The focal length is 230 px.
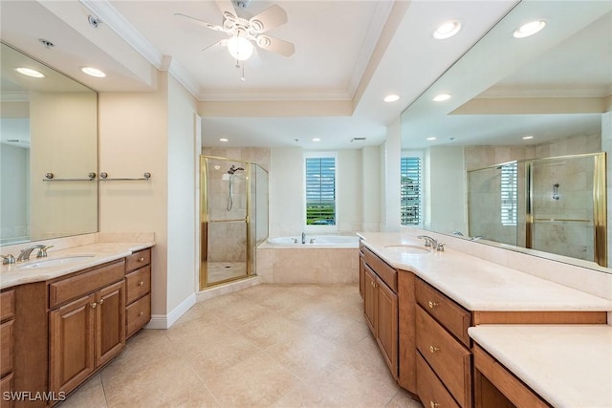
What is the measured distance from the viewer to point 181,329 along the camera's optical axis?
2.27 m

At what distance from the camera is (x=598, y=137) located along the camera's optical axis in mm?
940

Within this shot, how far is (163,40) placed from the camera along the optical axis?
6.56 ft

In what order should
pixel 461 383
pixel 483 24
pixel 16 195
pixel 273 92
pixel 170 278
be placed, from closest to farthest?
1. pixel 461 383
2. pixel 483 24
3. pixel 16 195
4. pixel 170 278
5. pixel 273 92

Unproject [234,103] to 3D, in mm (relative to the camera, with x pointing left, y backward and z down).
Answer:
(926, -2961, -1306)

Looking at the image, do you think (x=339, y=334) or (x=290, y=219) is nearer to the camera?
(x=339, y=334)

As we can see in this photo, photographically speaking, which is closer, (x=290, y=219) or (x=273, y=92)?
(x=273, y=92)

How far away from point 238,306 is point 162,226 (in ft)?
4.22

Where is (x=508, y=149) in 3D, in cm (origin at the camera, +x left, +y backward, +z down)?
(-122, -137, -33)

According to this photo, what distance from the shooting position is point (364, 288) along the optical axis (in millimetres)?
2297

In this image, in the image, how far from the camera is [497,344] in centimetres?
74

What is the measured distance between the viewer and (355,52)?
2.10 metres

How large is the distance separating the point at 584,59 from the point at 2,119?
3408 mm

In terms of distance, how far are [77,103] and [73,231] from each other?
3.91 feet

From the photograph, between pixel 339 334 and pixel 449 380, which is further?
pixel 339 334

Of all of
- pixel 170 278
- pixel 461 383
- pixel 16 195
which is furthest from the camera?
pixel 170 278

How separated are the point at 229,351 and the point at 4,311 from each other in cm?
137

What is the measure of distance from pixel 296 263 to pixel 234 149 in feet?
8.71

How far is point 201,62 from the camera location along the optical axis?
230cm

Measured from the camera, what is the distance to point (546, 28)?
3.81 feet

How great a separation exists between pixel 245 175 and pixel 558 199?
3.44 meters

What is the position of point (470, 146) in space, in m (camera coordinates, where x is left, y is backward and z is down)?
(-1.23, -1.69, -0.43)

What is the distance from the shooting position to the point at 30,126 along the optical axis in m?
1.78
